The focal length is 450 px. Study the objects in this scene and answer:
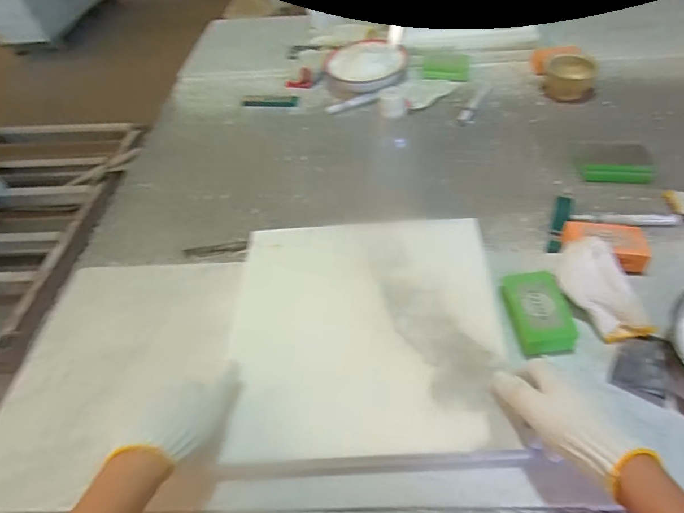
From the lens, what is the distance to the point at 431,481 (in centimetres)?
42.2

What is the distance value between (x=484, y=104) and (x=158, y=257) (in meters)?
0.619

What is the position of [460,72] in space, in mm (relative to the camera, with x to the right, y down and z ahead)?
(244, -377, 911)

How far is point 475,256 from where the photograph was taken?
55.2 cm

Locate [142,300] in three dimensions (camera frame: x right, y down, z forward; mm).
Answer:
(-259, 57, 615)

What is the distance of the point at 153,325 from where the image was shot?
1.902ft

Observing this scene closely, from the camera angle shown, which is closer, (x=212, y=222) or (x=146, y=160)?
(x=212, y=222)

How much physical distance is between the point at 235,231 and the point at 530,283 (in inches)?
16.80

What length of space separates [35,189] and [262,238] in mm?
1696

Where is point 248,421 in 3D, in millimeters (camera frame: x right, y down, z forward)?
(-91, 162, 456)

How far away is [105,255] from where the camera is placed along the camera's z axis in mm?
660

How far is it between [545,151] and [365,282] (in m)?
0.405

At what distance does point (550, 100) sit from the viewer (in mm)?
819

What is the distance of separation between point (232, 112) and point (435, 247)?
1.751 ft

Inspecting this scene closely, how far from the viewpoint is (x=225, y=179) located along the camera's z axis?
758 millimetres

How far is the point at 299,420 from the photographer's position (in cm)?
46.0

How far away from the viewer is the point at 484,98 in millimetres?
826

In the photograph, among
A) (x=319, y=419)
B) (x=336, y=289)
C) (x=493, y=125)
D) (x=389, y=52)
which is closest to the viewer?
(x=319, y=419)

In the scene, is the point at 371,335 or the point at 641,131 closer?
the point at 371,335

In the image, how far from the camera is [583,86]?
2.616 ft

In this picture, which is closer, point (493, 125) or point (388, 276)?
point (388, 276)

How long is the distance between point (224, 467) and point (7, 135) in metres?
2.103

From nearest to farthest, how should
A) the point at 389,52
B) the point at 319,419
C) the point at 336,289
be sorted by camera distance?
the point at 319,419 < the point at 336,289 < the point at 389,52
